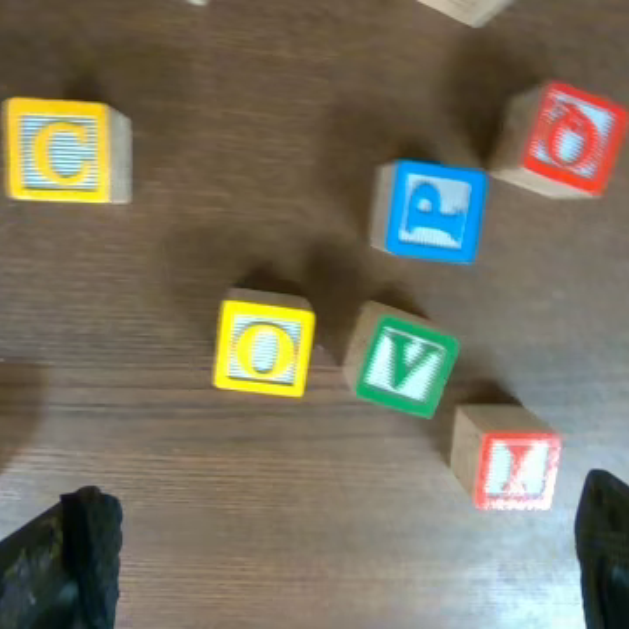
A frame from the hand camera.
Operator: If crop_x is updated from the wooden block at (505, 456)'s center x to the yellow-faced cube at (264, 346)'s center x, does the crop move toward the right or left?
a: right
b: left
Robot: b
Operator: To slide the wooden block at (505, 456) horizontally in the image until it touches the yellow-faced cube at (264, 346), which way does the wooden block at (505, 456) move, left or right?
a: right
b: left
Robot: b
